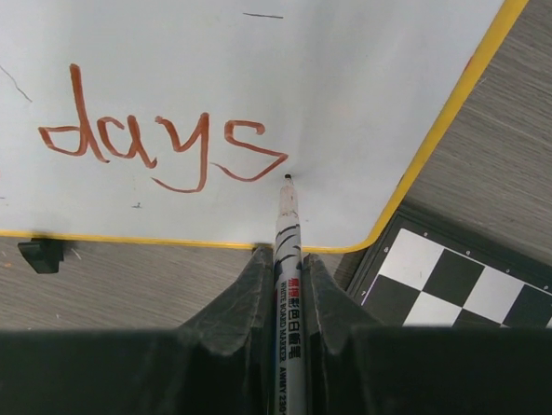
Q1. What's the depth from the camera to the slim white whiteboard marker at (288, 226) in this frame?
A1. Around 15.2 centimetres.

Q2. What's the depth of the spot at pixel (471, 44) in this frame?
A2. Around 11.9 centimetres.

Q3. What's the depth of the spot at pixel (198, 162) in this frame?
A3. Around 18.2 centimetres.

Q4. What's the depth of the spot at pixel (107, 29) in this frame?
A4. Around 12.4 centimetres.

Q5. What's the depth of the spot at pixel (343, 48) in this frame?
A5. Around 12.5 centimetres.

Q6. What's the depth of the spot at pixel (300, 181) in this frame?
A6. Around 19.1 centimetres.

